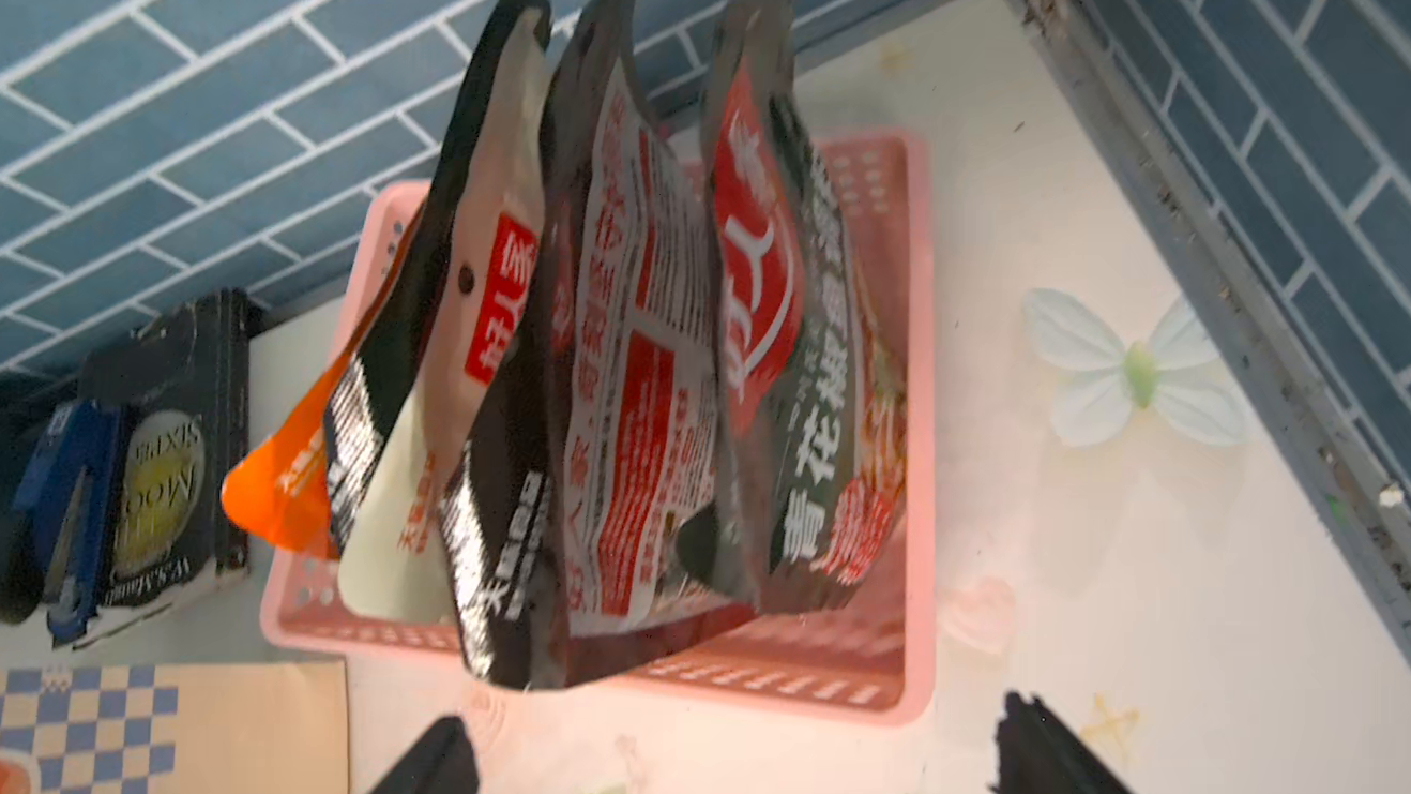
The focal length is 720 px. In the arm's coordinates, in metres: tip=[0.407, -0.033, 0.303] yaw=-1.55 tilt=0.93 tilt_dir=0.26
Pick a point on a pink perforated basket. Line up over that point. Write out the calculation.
Pink perforated basket: at (843, 663)
Where the gripper would land: (889, 702)
Gap right in the picture ~ -0.030 m
Gap up in the picture ~ 0.014 m
Picture right, in the arm's axes = (cos(yaw), sin(yaw)) = (cos(-1.55), sin(-1.55)) = (0.021, -1.000)
Picture up, in the arm's axes = (-sin(yaw), cos(yaw)) = (1.000, 0.021)
Move = gap right * picture right + gap up * picture up = -0.030 * (0.021, -1.000) + 0.014 * (1.000, 0.021) = (0.013, 0.030) m
New position = tip + move = (0.407, -0.033) + (0.013, 0.030) = (0.420, -0.003) m
Length of the move = sqrt(0.013**2 + 0.030**2) = 0.033 m
Lined up already (within 0.02 m)? 0.033 >= 0.02, so no
